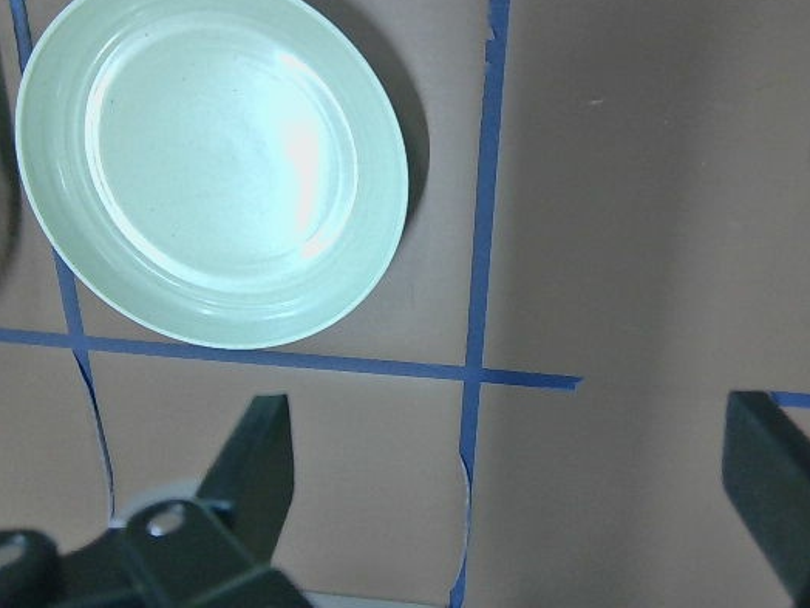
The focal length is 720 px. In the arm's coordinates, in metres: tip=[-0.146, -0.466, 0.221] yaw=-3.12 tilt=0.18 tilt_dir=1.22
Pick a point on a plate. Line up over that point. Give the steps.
Plate: pixel (214, 166)
Spot straight below the gripper: (514, 149)
Offset right in the picture ~ -0.157 m
Offset up in the picture ~ -0.008 m
Picture right, in the arm's axes = (cos(yaw), sin(yaw)) = (cos(-3.12), sin(-3.12)) = (-1.000, -0.022)
Picture up, in the arm's axes = (-sin(yaw), cos(yaw)) = (0.022, -1.000)
Move = offset right * picture right + offset up * picture up = -0.157 * (-1.000, -0.022) + (-0.008) * (0.022, -1.000) = (0.157, 0.011) m
New position = tip + move = (-0.146, -0.466) + (0.157, 0.011) = (0.011, -0.455) m
Length of the move = sqrt(0.157**2 + 0.011**2) = 0.157 m
Lined up already (within 0.02 m)? 0.157 >= 0.02, so no
